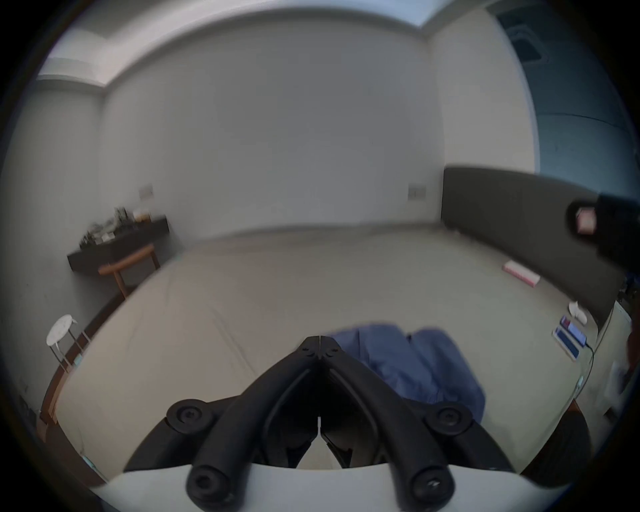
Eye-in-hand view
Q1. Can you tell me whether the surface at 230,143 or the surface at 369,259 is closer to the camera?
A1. surface at 369,259

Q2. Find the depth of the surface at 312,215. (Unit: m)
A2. 1.321

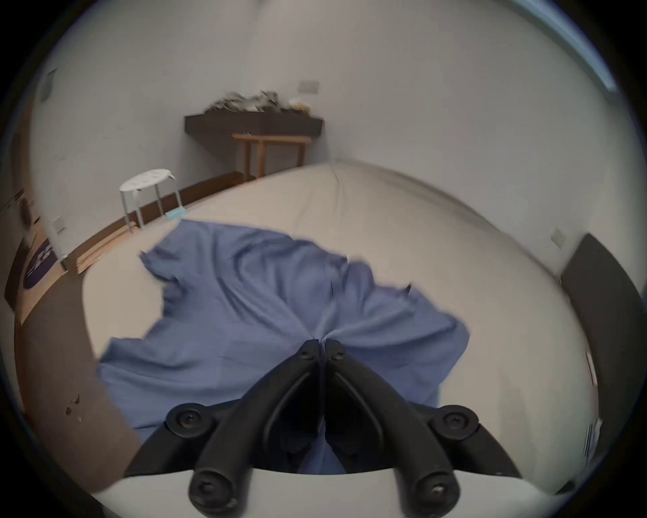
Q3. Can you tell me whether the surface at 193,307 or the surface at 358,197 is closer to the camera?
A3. surface at 193,307

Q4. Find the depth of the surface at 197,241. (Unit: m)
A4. 0.282

